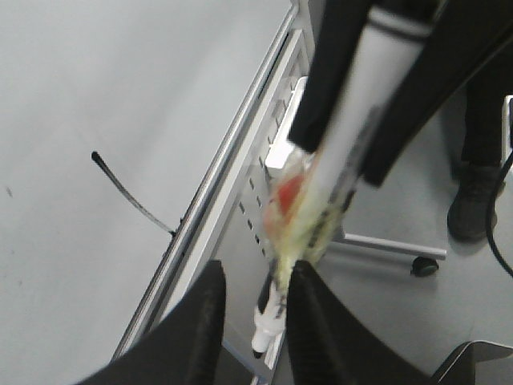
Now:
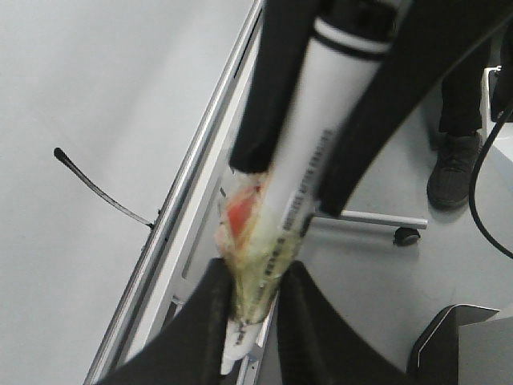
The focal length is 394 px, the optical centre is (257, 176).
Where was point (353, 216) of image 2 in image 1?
[373, 243]
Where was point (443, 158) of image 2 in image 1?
[465, 187]
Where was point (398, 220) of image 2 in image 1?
[417, 249]
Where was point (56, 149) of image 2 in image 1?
[93, 153]
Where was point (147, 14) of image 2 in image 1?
[183, 36]
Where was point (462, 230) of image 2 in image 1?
[482, 263]
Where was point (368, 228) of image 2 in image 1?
[385, 256]
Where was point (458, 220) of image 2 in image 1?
[478, 253]
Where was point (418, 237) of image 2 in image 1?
[436, 267]
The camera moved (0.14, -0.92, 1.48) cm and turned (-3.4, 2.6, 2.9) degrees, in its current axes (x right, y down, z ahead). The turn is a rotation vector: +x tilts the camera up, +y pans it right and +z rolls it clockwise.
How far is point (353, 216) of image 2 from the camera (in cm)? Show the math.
Match in image 1: (373, 243)
Lens distortion: small
Corrected for the turn = (373, 243) rotated by (3.4, -2.6, -2.9) degrees = (356, 213)
Disparity in x = 356 − 353 = 3 px, too small to triangulate
Estimated depth ≈ 121.3 cm
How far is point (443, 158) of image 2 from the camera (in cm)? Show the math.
Match in image 1: (465, 187)
Lens distortion: small
Corrected for the turn = (465, 187) rotated by (3.4, -2.6, -2.9) degrees = (443, 154)
Disparity in y = 154 − 158 = -4 px, too small to triangulate
Estimated depth ≈ 128.0 cm
